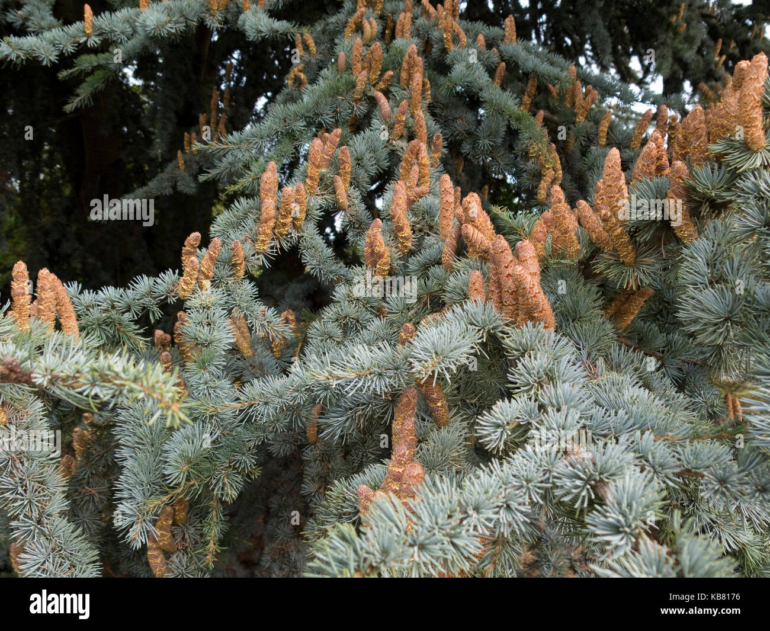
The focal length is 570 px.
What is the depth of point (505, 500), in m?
0.221
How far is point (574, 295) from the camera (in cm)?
35.0
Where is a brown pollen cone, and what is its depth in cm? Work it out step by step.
Location: (402, 441)
Opposite edges: (392, 492), (411, 387)
Apparent size = sqrt((411 - 392)^2 + (492 - 387)^2) = 107 px
True size ≈ 5.2 cm
Depth = focal length * true size / apparent size = 570 * 5.2 / 107 = 27.7 cm
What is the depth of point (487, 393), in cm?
34.4
